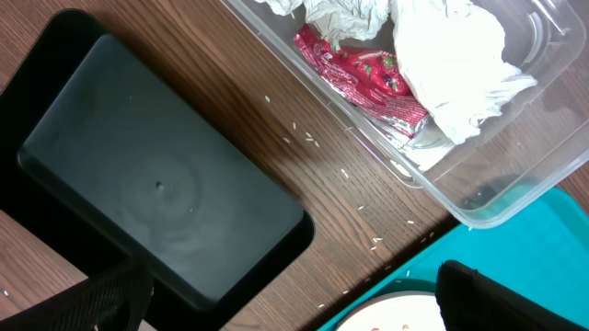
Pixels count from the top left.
Horizontal and vertical move so the jaws point at the red wrapper at (359, 70)? Report lengths in m. Round it. Format: JSON Positive means right and down.
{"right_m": 0.05, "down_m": -0.04}
Is the teal tray at (528, 253) leftward or rightward of the gripper? Format: JSON
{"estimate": "right"}
How much farther forward along the tool axis is the red wrapper at (359, 70) than the fingertips? Report lengths in m. Round it. Format: JSON
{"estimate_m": 0.17}
Robot self-check: advance 0.091 m in gripper direction; still short of the teal tray at (528, 253)? Format: JSON
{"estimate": true}
